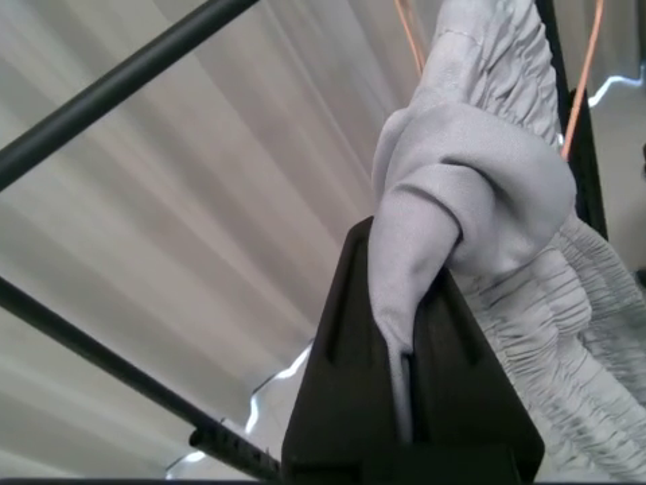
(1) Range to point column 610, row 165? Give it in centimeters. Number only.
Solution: 146.1
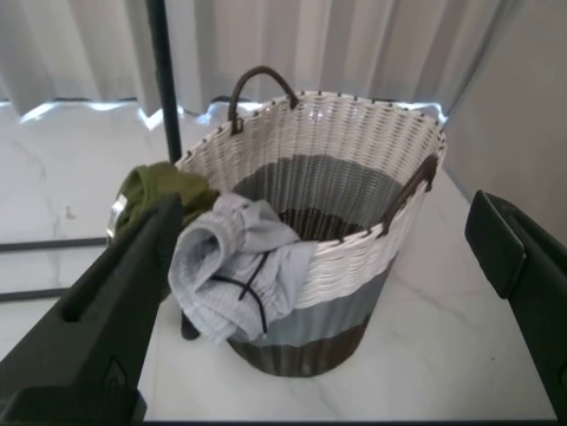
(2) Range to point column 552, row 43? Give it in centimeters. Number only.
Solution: 95.3
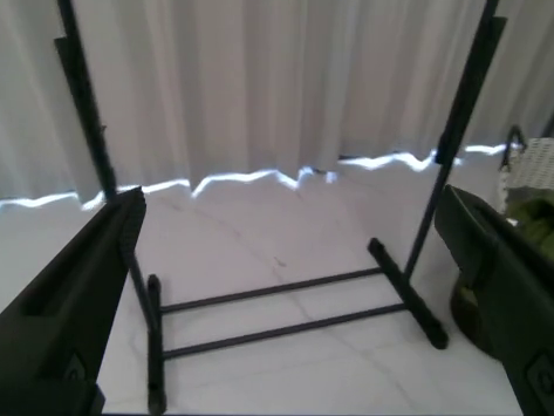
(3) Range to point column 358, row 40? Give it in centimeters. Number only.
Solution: 138.2
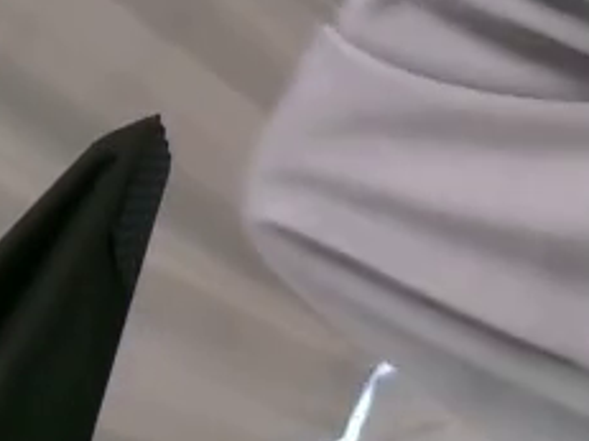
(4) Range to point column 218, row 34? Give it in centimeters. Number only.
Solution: 126.1
